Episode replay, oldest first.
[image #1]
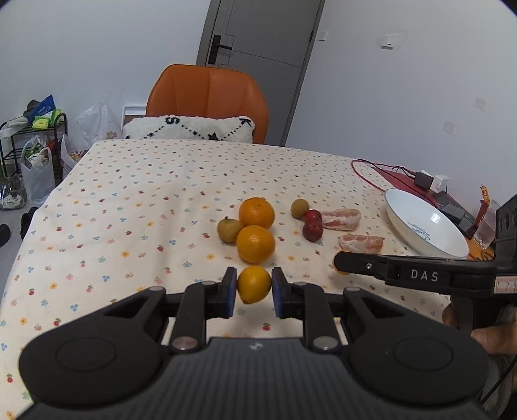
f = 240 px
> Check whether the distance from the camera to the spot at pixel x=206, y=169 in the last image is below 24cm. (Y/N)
N
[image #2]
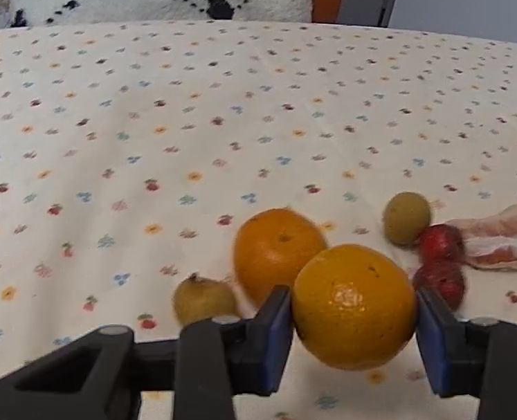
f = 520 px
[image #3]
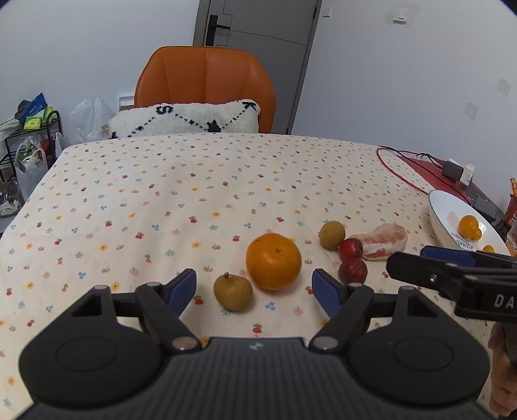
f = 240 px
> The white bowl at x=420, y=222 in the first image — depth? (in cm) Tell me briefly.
Estimated at 40.7cm.
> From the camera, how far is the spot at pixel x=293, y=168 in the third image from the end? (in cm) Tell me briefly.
Approximately 47.2cm.
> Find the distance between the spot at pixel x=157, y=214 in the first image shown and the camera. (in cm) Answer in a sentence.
The depth is 26.1cm.
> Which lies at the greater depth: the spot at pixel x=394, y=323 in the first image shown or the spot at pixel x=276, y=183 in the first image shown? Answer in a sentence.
That's the spot at pixel x=276, y=183 in the first image shown.
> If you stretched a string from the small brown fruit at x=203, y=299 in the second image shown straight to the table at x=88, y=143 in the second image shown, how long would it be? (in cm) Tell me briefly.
Approximately 14.6cm.
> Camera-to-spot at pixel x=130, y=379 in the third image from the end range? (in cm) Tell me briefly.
Close to 4.1cm.
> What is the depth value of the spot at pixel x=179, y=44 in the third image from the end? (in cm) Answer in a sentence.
I'd say 132.6cm.
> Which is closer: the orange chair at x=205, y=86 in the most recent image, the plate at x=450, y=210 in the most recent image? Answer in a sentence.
The plate is the nearer one.
